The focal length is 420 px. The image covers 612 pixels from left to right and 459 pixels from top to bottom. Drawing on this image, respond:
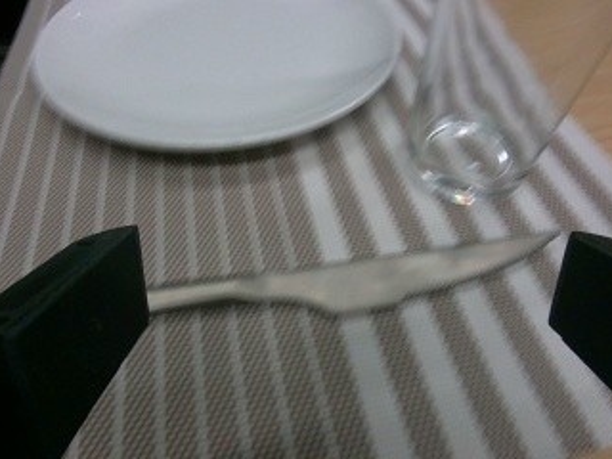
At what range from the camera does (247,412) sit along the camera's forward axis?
0.432 feet

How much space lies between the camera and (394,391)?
0.135 metres

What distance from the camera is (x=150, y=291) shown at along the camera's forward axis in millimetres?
151

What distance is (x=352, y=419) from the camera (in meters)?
0.130

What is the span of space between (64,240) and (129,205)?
29mm

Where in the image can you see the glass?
[480,144]

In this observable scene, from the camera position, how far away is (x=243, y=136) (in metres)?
0.189

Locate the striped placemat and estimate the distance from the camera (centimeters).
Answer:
[220,201], 18.2 centimeters

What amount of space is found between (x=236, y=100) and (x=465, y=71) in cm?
12.2

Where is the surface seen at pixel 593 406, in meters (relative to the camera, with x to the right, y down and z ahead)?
(0.093, 0.057, 0.132)

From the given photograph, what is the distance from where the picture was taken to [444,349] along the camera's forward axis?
143mm

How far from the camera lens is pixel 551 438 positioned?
12.7cm

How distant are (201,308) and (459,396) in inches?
3.69

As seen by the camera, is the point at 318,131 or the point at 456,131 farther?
the point at 318,131

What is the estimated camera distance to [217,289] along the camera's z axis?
150mm

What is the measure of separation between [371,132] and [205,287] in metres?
0.115

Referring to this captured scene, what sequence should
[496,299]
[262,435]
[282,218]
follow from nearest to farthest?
[262,435] < [496,299] < [282,218]

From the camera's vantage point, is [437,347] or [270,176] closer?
[437,347]

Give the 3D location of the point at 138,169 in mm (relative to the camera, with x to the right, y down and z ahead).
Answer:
(-78, -28, 193)
